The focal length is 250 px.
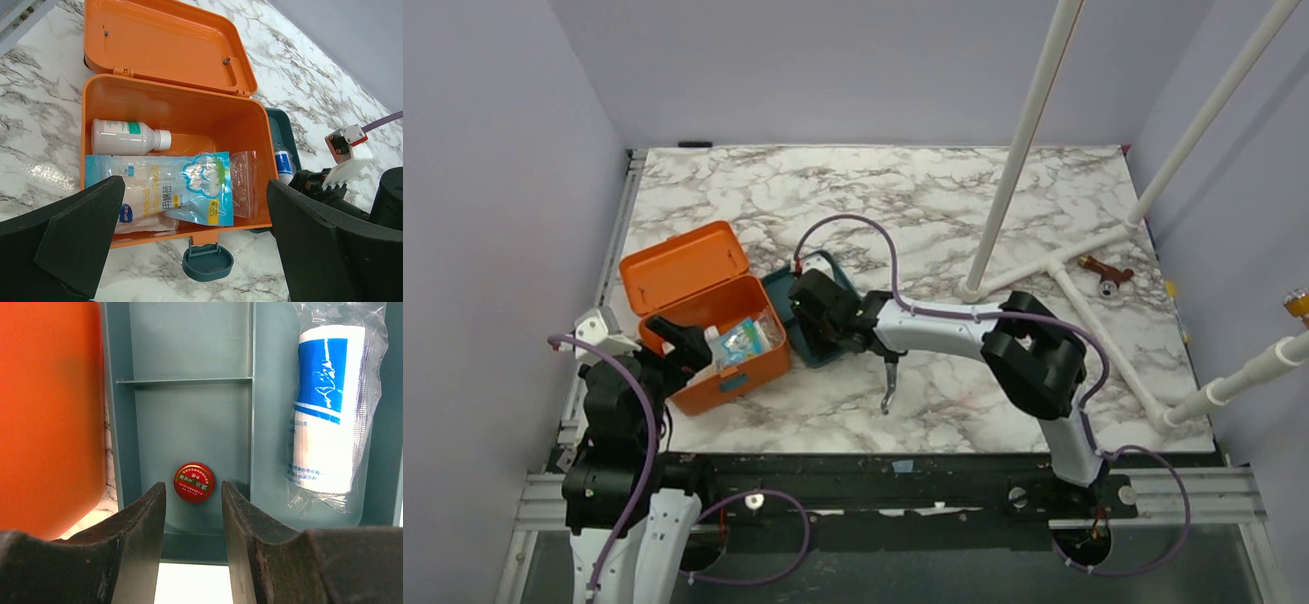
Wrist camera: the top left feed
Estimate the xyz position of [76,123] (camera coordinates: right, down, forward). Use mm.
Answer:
(-169, -40, 326)

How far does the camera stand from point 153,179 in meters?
0.29

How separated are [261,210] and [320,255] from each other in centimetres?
23.7

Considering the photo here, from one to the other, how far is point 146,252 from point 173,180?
109mm

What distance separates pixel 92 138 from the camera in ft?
0.98

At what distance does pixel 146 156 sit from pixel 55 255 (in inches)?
8.87

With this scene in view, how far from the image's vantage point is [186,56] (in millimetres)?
342

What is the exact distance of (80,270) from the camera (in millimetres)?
98

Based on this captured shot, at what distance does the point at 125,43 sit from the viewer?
0.984ft

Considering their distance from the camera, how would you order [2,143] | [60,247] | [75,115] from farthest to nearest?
[75,115], [2,143], [60,247]

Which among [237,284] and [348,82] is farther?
[348,82]

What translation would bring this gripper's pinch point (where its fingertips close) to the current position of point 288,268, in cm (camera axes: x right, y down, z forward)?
(4.5, 3.3, -3.9)

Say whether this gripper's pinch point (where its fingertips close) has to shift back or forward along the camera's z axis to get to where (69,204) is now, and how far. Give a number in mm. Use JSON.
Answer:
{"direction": "back", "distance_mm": 52}

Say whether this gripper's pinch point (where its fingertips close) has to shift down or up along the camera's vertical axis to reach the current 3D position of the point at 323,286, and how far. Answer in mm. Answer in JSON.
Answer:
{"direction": "down", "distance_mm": 24}

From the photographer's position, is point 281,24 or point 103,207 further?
point 281,24

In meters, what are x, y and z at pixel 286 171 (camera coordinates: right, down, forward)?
(0.151, 0.032, 0.444)

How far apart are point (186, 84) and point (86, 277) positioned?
221 mm

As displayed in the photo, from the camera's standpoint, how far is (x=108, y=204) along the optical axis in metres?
0.13

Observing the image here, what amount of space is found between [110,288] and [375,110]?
2.695 ft

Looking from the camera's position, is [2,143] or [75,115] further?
[75,115]

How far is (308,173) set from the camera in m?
0.30

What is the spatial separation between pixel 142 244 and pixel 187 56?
0.865 feet

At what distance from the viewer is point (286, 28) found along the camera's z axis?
2.060ft

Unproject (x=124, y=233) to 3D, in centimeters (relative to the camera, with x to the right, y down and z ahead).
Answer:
(-9.6, 9.7, 29.9)

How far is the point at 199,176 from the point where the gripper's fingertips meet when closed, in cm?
15.6

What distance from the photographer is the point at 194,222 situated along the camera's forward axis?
0.31 meters

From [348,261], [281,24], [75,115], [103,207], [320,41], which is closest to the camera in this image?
[348,261]
